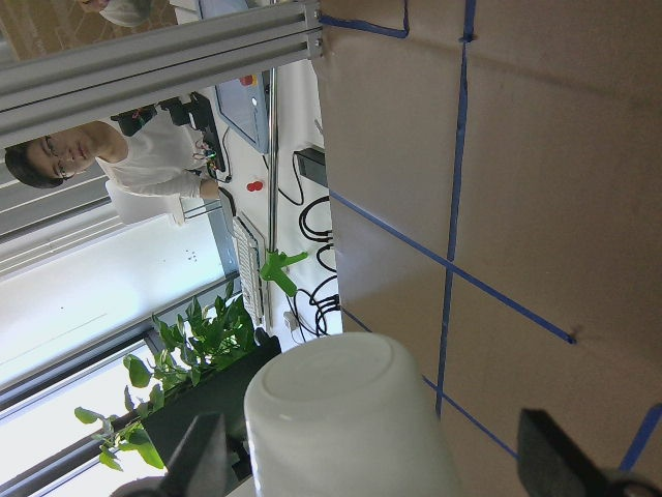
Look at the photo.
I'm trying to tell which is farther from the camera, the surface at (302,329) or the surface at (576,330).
The surface at (302,329), I'd say.
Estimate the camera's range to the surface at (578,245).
Somewhere near 41.6 centimetres.
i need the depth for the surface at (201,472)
Approximately 12.0 centimetres.
